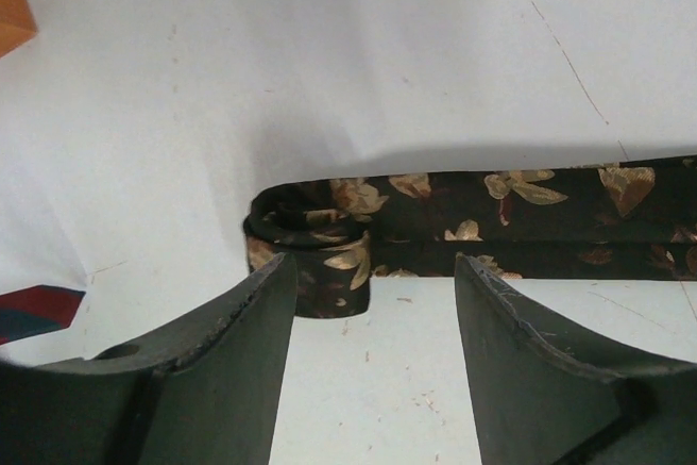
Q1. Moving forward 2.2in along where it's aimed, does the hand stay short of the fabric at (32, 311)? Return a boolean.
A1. False

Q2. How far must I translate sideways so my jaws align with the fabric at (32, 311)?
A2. Left by 7.3in

